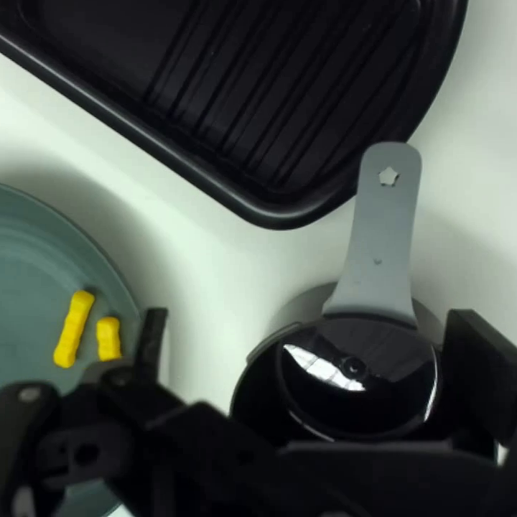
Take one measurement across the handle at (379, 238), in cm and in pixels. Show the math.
Real size ~ 7.3 cm
Edge pixels: (370, 313), (391, 142)
Apparent size = sqrt((391 - 370)**2 + (313 - 142)**2) = 172 px
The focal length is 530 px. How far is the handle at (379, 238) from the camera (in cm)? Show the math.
Depth = focal length * real size / apparent size = 530 * 7.3 / 172 = 22.5 cm
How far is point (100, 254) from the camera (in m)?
0.30
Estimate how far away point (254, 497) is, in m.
0.07
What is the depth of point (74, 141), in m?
0.33
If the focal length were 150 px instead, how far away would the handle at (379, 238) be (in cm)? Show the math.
Depth = focal length * real size / apparent size = 150 * 7.3 / 172 = 6.4 cm
